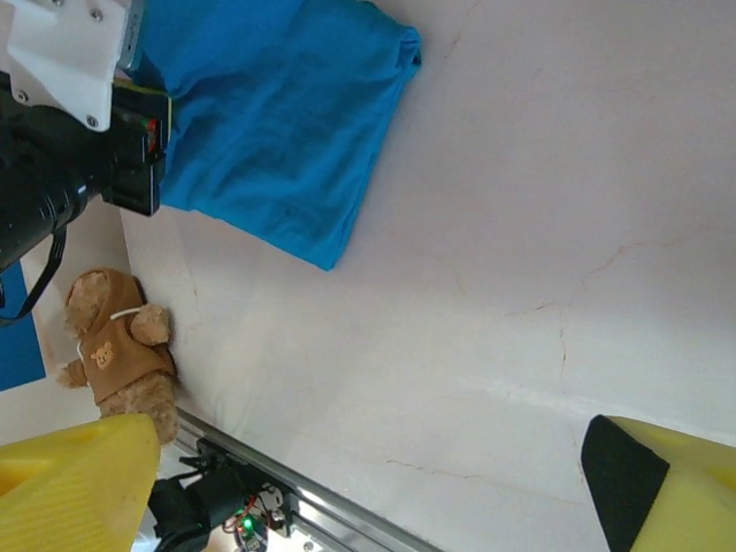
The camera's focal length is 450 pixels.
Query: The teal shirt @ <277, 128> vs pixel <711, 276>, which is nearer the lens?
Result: pixel <711, 276>
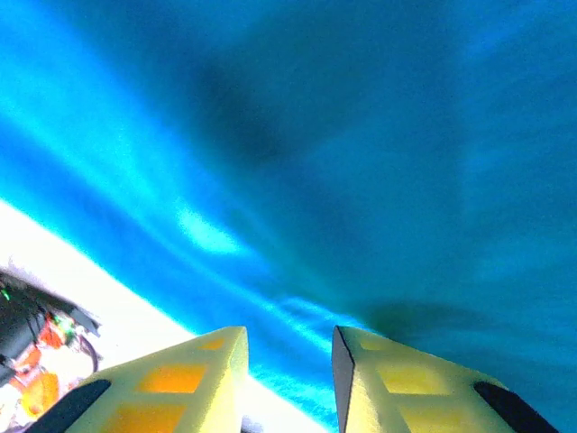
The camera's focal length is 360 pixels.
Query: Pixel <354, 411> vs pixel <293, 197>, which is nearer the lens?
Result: pixel <354, 411>
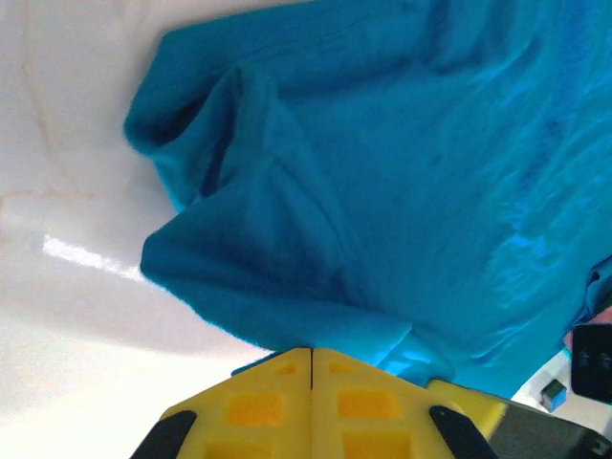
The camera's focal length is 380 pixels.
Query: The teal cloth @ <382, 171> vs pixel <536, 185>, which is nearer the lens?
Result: the teal cloth @ <382, 171>
